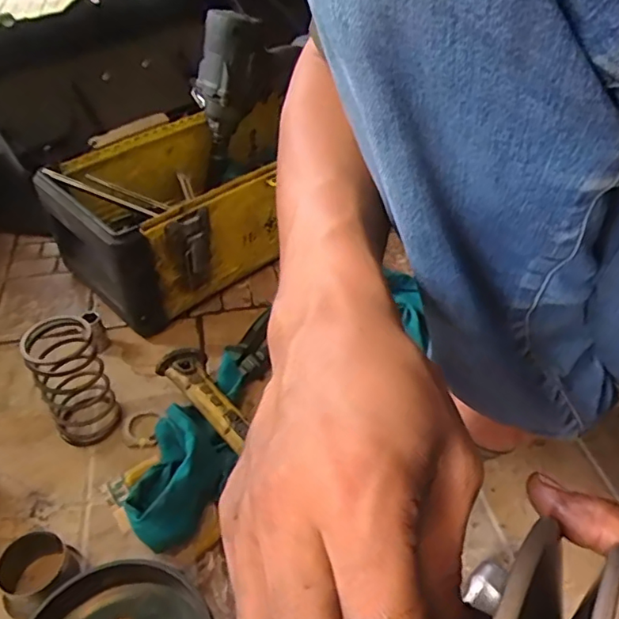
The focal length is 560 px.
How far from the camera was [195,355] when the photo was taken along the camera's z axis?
504mm

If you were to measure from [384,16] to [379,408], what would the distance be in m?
0.120

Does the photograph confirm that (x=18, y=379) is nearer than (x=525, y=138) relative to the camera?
No

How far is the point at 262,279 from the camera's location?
63.2cm

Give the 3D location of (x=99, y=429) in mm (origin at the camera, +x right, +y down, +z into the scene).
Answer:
(-178, 102, 476)

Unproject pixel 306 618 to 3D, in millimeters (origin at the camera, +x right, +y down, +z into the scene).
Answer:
(-1, 87, 158)

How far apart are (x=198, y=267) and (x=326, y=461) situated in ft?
1.344

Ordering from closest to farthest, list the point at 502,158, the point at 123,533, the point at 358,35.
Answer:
the point at 358,35 → the point at 502,158 → the point at 123,533

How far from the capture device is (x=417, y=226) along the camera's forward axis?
237 mm

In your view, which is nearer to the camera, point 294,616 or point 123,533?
point 294,616

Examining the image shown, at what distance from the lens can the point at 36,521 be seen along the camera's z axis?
1.397 ft

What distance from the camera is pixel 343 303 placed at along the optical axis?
0.725 feet

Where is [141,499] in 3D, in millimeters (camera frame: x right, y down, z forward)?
(-121, 136, 404)

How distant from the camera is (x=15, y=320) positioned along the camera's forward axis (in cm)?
59.8

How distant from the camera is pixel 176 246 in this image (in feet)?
1.727

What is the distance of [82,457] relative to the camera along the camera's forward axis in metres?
0.467

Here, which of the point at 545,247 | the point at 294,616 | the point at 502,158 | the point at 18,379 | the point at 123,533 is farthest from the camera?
the point at 18,379

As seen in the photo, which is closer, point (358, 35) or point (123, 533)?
point (358, 35)

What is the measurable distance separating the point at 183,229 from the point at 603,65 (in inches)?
16.20

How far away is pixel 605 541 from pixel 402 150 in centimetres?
16.2

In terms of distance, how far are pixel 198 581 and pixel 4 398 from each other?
0.264m

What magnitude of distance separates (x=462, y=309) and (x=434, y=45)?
0.131m

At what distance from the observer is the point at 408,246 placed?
0.250m
